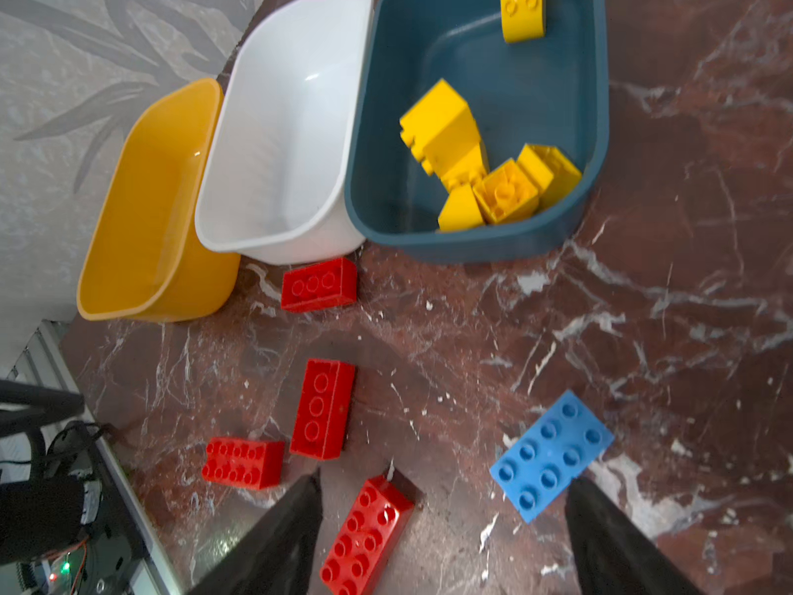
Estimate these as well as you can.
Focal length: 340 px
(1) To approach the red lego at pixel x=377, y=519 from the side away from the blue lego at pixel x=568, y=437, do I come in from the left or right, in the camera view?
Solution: Left.
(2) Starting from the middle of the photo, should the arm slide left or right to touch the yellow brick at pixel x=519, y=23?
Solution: Right.
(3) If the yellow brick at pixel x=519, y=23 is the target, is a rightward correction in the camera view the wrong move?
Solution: No.
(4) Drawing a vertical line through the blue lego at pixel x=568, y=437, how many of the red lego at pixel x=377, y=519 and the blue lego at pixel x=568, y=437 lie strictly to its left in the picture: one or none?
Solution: One.
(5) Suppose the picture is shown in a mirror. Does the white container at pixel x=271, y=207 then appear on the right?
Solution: Yes.
